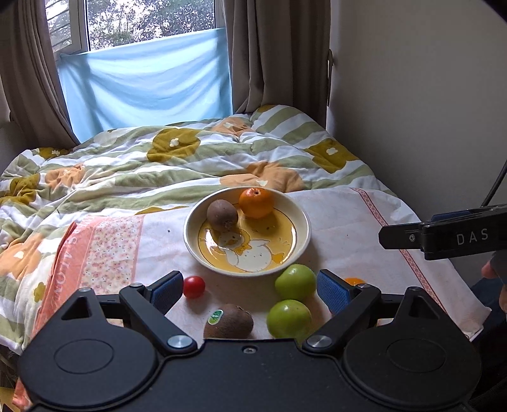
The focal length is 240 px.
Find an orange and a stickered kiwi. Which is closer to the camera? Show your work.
Orange: pixel (257, 203), depth: about 39.6 cm
Stickered kiwi: pixel (229, 322), depth: about 24.6 cm
Depths: 24.6 < 39.6
Answer: stickered kiwi
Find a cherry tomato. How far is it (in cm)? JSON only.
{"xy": [194, 287], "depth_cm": 30.3}
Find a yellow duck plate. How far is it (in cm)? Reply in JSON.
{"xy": [295, 254], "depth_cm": 33.5}
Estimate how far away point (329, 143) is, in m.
0.994
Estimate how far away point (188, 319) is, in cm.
28.8
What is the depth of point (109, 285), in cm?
32.0
